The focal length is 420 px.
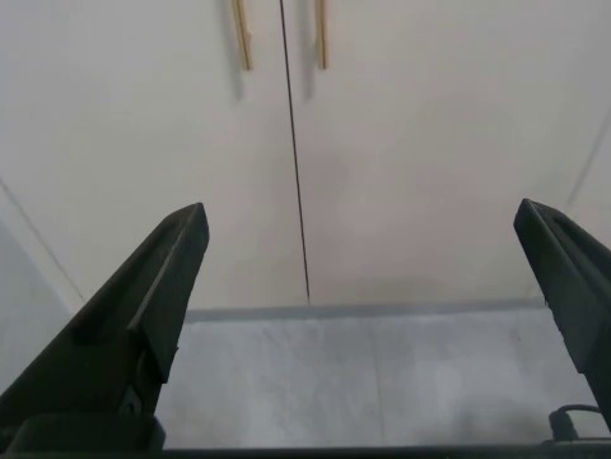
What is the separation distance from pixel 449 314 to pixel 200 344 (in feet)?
1.79

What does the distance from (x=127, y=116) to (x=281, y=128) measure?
0.18 m

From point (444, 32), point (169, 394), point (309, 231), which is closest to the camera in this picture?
point (444, 32)

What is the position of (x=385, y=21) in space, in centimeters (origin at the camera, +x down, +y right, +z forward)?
(-22.0, 8.4, 43.5)

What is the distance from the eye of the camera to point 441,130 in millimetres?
530

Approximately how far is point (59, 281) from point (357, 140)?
55.8 cm

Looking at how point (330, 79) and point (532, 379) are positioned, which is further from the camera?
point (532, 379)

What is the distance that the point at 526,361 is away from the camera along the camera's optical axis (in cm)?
80.2

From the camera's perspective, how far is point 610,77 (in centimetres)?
47.7

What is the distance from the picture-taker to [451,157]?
55.9 cm

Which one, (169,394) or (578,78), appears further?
(169,394)

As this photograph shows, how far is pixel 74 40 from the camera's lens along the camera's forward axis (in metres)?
0.45

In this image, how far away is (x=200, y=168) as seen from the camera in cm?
56.9

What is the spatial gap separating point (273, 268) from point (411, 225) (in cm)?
24.7

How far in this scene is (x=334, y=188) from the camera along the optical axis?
0.60 metres

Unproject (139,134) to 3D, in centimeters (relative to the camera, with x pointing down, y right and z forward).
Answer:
(-11.8, -20.6, 53.1)

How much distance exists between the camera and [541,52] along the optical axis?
45.6 cm
